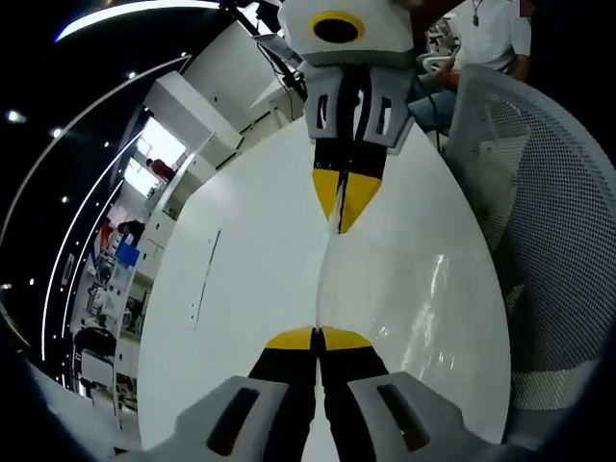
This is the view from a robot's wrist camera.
<question>Depth reading at the white table seen at [241, 289]?</question>
<answer>384 mm</answer>
<question>Depth reading at pixel [256, 344]?</question>
<answer>295 mm</answer>
<question>Depth reading at pixel [273, 206]?</question>
<answer>468 mm</answer>
<question>Depth reading at pixel [196, 244]?</question>
<answer>633 mm</answer>
<question>Depth reading at pixel [257, 343]?</question>
<answer>294 mm</answer>
<question>Depth reading at pixel [258, 322]?</question>
<answer>316 mm</answer>
<question>Based on this photo, what's the distance between pixel [258, 322] and the white table seen at [241, 289]?</question>
<answer>95 mm</answer>
<question>How far away from the viewer does pixel [420, 179] sit?</question>
<answer>286 mm</answer>
